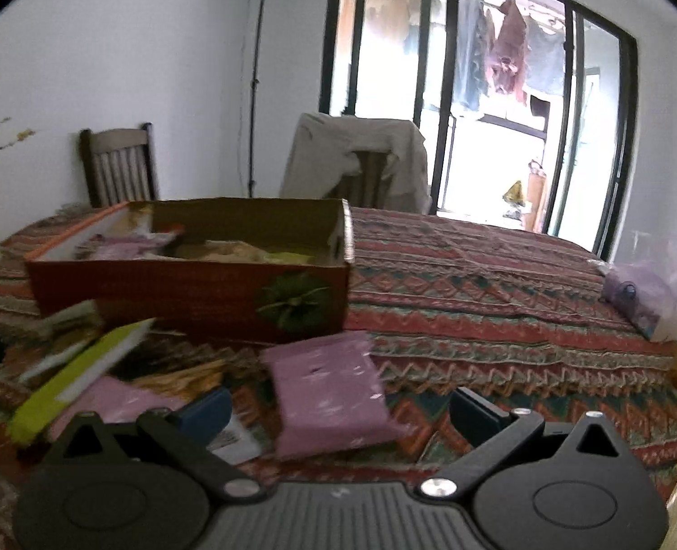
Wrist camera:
What distance separates the spot at column 290, row 42 from the camera?
Answer:
1.61 m
If I'm looking through this camera, how far away is the spot at column 551, row 285?
Answer:
0.42 m
Please tell me whether the spot at column 177, row 108 or the spot at column 505, row 66 is farther from the camera.
Answer:
the spot at column 505, row 66
I need the actual distance from the spot at column 290, row 42 to the spot at column 551, row 285, not the on-screen one.
Answer:
1.92 m
Which one is deeper in the image, the spot at column 539, row 210 or the spot at column 146, row 127?
Answer:
the spot at column 539, row 210
How far into the scene is the spot at column 313, row 127, counting from the camera?
Answer:
1.15 m
Q: distance between the spot at column 539, row 210 and the spot at column 177, row 108?
Answer:
3.69 m
